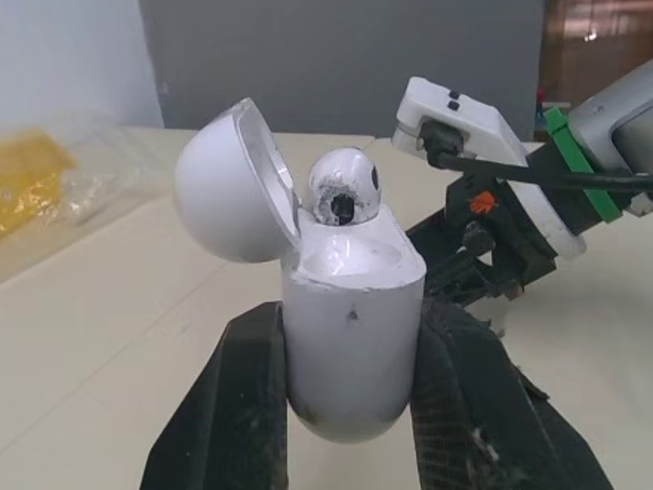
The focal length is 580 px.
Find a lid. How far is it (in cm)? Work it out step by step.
Pixel: (236, 202)
Edges: (204, 128), (265, 261)
Size in the image = √((265 - 204)² + (261 - 128)²) = 146 px
True size ≈ 2.0 cm
Distance from the camera = focal length × true size / size in the image = 580 × 2.0 / 146 = 7.9 cm
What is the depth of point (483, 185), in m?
0.254
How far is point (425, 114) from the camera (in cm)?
24.6
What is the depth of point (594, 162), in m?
0.243
